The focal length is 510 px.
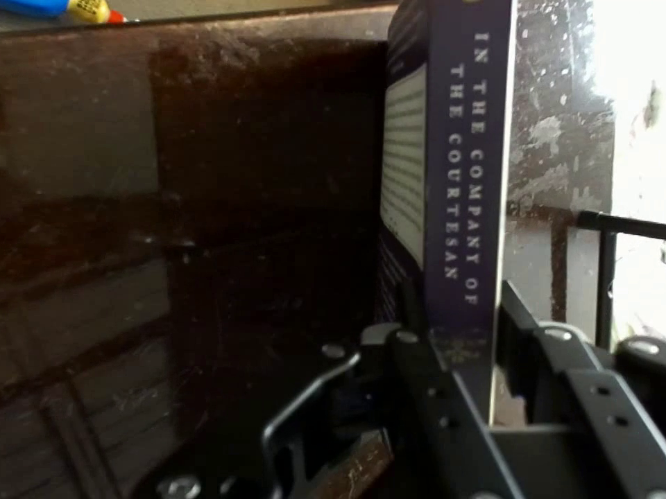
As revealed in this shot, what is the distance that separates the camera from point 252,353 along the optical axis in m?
0.233

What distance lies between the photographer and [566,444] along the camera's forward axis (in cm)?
8.9

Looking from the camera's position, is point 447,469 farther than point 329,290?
No

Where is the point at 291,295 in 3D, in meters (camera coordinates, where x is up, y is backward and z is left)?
(-0.022, -0.239, 0.019)

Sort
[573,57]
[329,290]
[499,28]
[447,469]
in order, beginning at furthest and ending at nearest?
[573,57], [329,290], [499,28], [447,469]

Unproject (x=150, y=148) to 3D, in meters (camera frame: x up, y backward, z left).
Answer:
(0.036, -0.187, 0.065)

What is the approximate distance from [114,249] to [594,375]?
0.159m

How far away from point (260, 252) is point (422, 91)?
109 millimetres

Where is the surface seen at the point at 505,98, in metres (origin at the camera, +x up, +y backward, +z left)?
(0.040, -0.131, -0.045)

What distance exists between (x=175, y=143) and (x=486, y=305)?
0.413 feet

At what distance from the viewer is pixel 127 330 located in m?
0.196

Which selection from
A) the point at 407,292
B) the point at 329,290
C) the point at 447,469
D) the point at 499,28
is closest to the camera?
the point at 447,469

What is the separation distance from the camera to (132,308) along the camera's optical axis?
7.69 inches

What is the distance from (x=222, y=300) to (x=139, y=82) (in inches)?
3.54

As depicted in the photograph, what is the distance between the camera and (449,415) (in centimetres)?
9.0

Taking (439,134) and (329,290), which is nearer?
(439,134)

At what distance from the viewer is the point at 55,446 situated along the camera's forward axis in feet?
0.620

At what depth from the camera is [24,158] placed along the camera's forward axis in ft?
0.540

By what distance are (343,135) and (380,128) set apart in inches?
0.89

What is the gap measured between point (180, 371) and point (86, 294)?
51mm

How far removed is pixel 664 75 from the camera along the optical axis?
4.331 feet

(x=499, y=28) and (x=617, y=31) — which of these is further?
(x=617, y=31)

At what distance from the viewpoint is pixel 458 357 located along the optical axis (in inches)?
5.71
